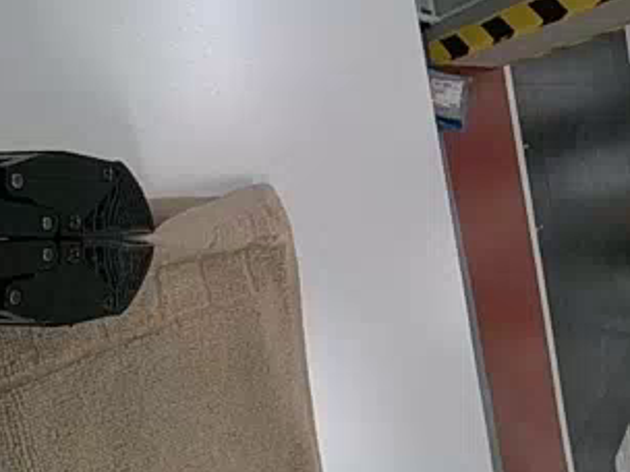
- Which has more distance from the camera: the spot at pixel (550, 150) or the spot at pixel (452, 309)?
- the spot at pixel (550, 150)
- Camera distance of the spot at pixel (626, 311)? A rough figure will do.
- 442 cm
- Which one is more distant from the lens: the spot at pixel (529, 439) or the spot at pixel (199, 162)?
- the spot at pixel (529, 439)
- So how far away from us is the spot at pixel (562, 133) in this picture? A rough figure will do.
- 338 cm
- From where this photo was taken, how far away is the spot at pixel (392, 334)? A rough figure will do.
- 38 cm
